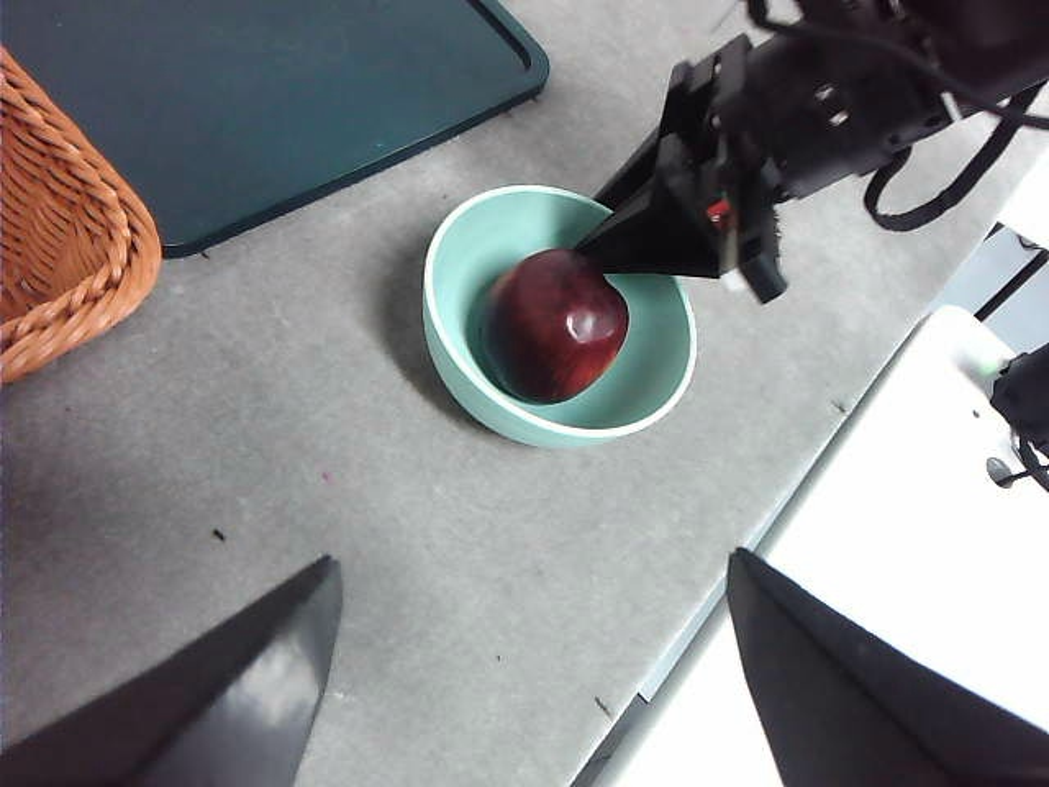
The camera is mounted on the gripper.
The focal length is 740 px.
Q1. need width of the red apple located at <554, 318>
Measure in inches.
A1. About 2.6 inches.

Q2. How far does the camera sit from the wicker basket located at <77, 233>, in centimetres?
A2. About 25.0 centimetres.

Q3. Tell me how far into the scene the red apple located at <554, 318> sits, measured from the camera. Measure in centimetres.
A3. About 30.5 centimetres.

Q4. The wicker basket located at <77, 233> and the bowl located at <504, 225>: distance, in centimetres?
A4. About 16.8 centimetres.

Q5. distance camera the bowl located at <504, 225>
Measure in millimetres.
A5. About 342 millimetres.

